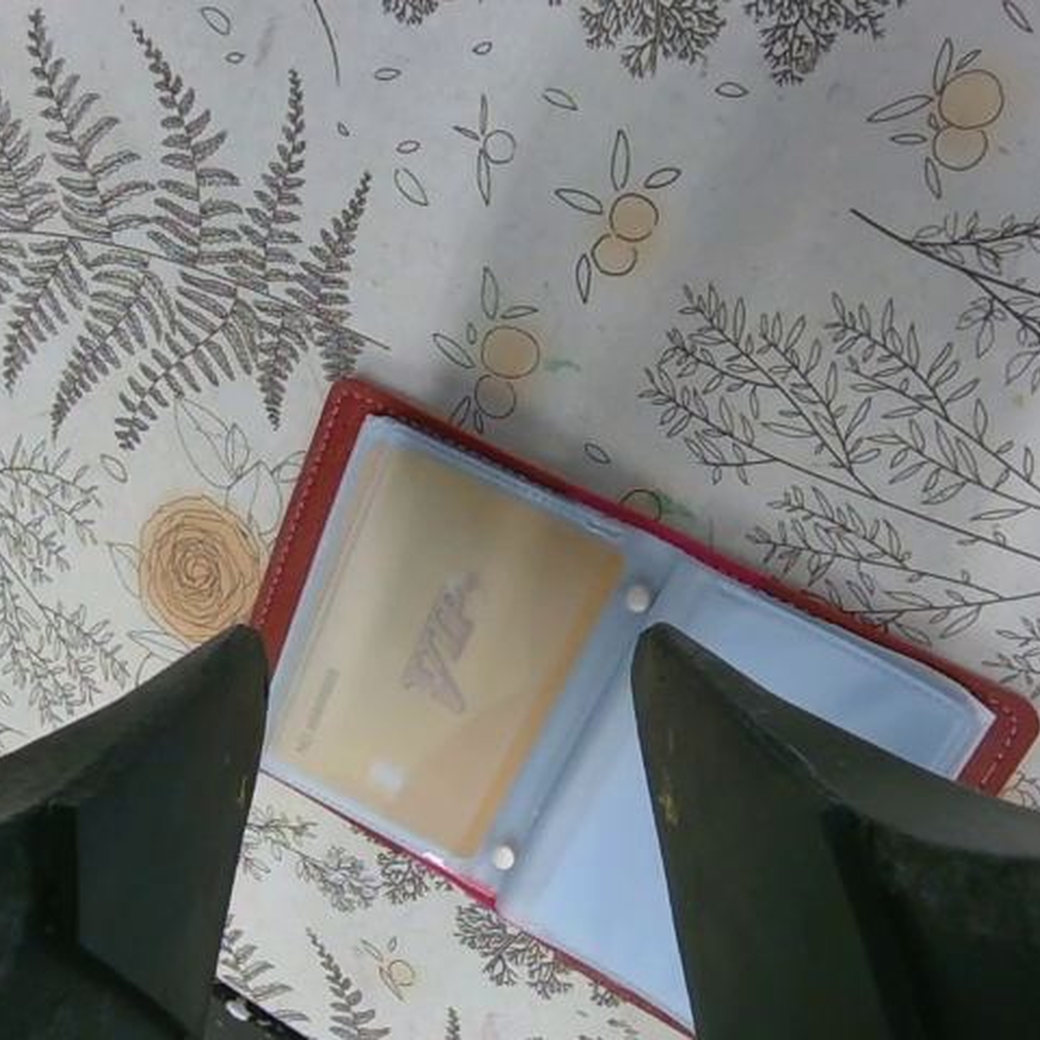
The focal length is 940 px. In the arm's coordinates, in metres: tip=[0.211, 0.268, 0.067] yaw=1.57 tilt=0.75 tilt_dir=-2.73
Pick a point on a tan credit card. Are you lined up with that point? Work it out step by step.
Tan credit card: at (466, 583)
Going straight down, the gripper lands at: (539, 570)
Offset right in the picture ~ -0.016 m
Offset up in the picture ~ -0.004 m
Picture right, in the arm's axes = (cos(yaw), sin(yaw)) = (cos(1.57), sin(1.57)) = (0.001, 1.000)
Picture up, in the arm's axes = (-sin(yaw), cos(yaw)) = (-1.000, 0.001)
Move = offset right * picture right + offset up * picture up = -0.016 * (0.001, 1.000) + (-0.004) * (-1.000, 0.001) = (0.004, -0.016) m
New position = tip + move = (0.211, 0.268) + (0.004, -0.016) = (0.215, 0.252) m
Length of the move = sqrt(0.004**2 + (-0.016)**2) = 0.016 m
Lined up (within 0.02 m)? 0.016 < 0.02, so yes
